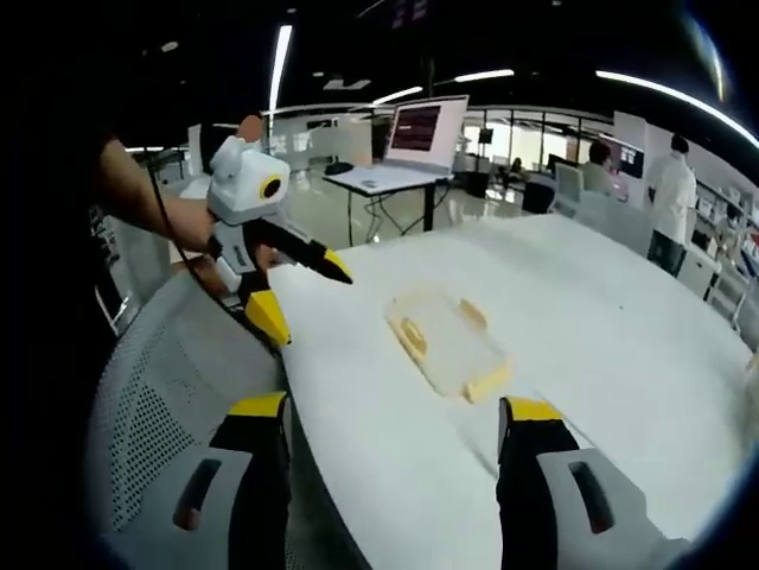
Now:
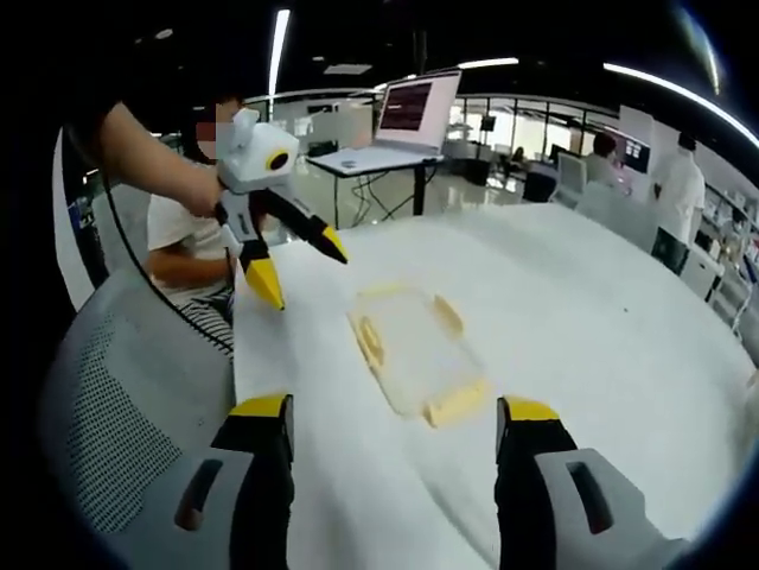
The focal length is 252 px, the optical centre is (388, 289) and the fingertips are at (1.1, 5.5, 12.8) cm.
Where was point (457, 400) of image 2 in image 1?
[487, 382]
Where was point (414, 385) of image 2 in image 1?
[452, 371]
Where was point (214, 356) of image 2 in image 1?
[263, 357]
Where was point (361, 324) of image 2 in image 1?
[402, 324]
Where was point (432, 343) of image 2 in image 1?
[462, 338]
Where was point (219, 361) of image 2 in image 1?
[269, 361]
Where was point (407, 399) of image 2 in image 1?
[447, 383]
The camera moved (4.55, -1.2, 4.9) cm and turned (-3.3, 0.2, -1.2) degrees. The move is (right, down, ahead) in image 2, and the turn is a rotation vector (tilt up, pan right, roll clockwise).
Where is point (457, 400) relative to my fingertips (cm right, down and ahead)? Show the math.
Same point in image 1: (487, 382)
Lens distortion: small
With the camera's turn undone = (487, 382) rotated by (3.3, -0.2, 1.2) degrees = (482, 368)
Parallax in y = 368 - 400 = -32 px
Pixels from centre = 368 - 289 = 79 px
Depth = (focal length · move down - pixels from centre · move ahead) / parallax = (252 · (-1.2) - 79 · 4.9) / (-32) = (-302.4 - 387.1) / (-32) = -689.5 / (-32) = 21.5 cm
Right of the camera ≈ 6.5 cm
Down from the camera ≈ 10.4 cm
Offset = (right, down, depth) - fingertips = (6.5, 10.4, 21.5) - (1.1, 5.5, 12.8) = (5.4, 4.9, 8.7) cm
Would closing now pinch that exact spot? no
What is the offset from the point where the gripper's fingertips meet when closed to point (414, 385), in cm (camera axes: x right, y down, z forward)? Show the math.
Same point in image 1: (452, 371)
Lens distortion: too large to triangulate
Estimated depth ≈ 23.4 cm
Right of the camera ≈ 2.5 cm
Down from the camera ≈ 9.4 cm
Offset = (right, down, depth) - fingertips = (2.5, 9.4, 23.4) - (1.1, 5.5, 12.8) = (1.4, 3.9, 10.6) cm
Would closing now pinch that exact spot? no
